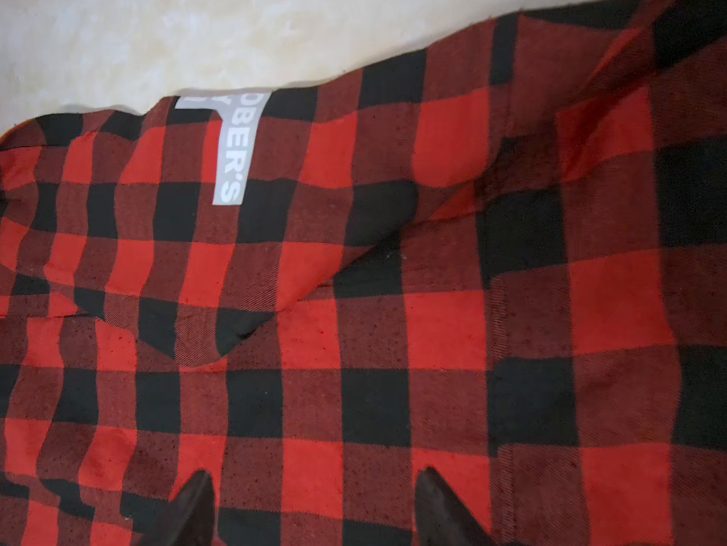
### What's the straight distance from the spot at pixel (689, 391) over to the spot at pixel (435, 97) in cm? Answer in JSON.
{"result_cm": 15.7}

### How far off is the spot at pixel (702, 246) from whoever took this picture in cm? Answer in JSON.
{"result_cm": 16.5}

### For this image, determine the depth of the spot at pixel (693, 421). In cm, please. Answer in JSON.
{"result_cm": 16.1}

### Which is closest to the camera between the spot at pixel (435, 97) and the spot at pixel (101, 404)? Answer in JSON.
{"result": "spot at pixel (435, 97)"}

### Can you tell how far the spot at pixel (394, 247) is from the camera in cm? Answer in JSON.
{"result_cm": 20.3}

